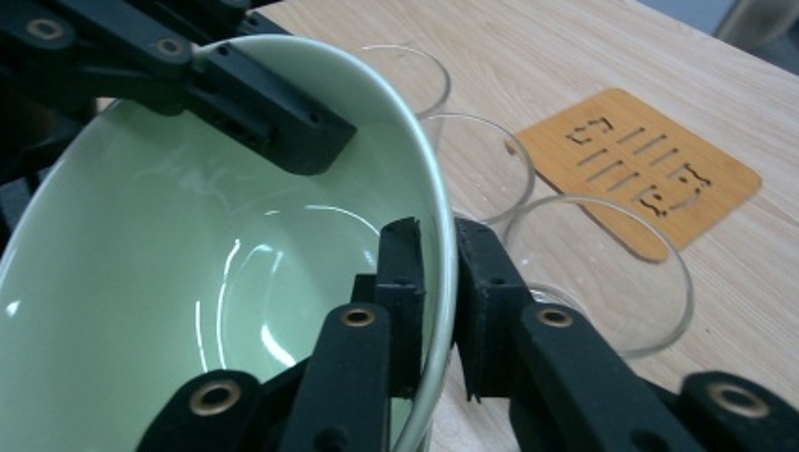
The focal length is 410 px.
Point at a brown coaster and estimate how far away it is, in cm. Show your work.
Location: (615, 153)
Edges: (554, 117), (719, 219)
Span in the image = √((719 − 554)² + (219 − 117)²) = 194 px
Physical span ≈ 14.0 cm
Distance from the camera = focal length × physical span / span in the image = 410 × 14.0 / 194 = 29.6 cm
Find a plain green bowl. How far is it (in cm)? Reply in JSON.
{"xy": [187, 255], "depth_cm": 16.4}
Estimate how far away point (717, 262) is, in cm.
26.2
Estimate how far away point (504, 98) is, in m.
0.36
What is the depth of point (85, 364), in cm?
12.8
